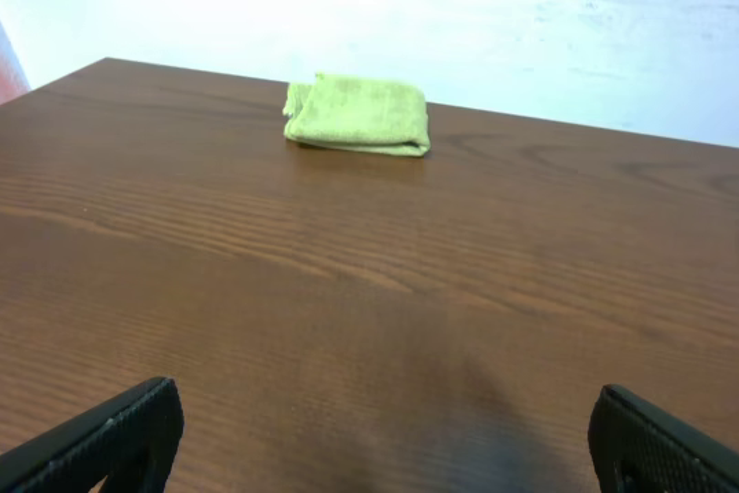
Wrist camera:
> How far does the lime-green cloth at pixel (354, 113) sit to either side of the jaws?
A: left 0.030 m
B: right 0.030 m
A
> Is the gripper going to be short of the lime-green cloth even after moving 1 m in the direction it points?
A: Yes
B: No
B
